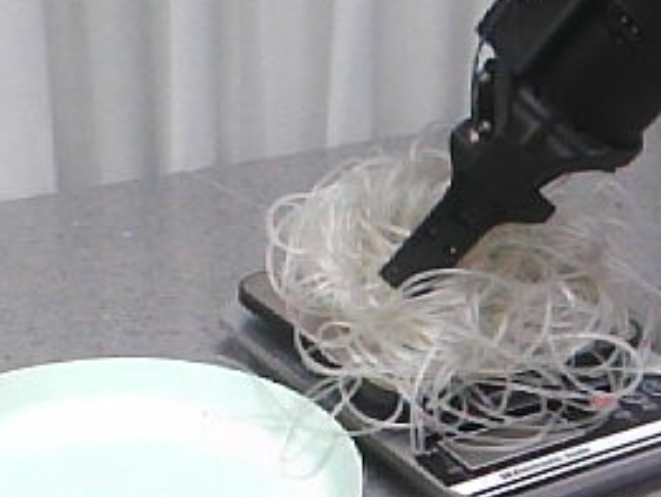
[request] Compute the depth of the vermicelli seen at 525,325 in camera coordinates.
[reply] 48.7 cm
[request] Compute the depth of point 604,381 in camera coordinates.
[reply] 50.0 cm
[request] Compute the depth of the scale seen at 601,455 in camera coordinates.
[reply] 45.4 cm
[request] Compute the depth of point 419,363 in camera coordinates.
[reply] 47.2 cm
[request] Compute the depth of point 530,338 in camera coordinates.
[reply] 48.6 cm
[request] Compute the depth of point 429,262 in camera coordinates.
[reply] 48.7 cm
